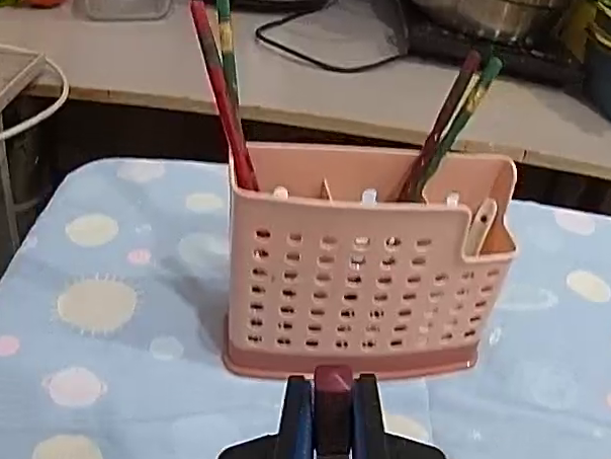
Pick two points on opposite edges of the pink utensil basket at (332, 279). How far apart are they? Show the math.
Actual size ≈ 18.1 cm
Edge pixels: (230, 258), (508, 269)
Size in pixels = sqrt((508 - 230)^2 + (269 - 258)^2) = 278 px
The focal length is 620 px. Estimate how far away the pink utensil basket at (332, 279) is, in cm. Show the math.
Depth = focal length * actual size / size in pixels = 620 * 18.1 / 278 = 40.4 cm
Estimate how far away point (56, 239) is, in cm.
50.2
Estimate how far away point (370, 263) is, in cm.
37.1
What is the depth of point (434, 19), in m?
0.87
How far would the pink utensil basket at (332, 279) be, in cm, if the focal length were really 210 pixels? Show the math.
Depth = focal length * actual size / size in pixels = 210 * 18.1 / 278 = 13.7 cm
